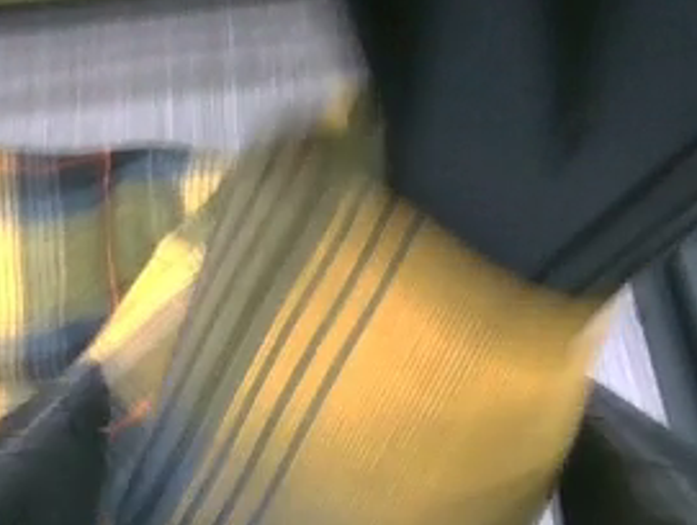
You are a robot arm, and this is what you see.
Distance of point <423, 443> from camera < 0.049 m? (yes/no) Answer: No.
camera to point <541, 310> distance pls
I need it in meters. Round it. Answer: 0.10
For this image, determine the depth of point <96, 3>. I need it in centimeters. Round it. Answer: 47
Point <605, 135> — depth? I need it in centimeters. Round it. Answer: 8
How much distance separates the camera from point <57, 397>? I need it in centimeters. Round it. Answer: 13
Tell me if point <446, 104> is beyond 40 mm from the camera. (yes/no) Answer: Yes.
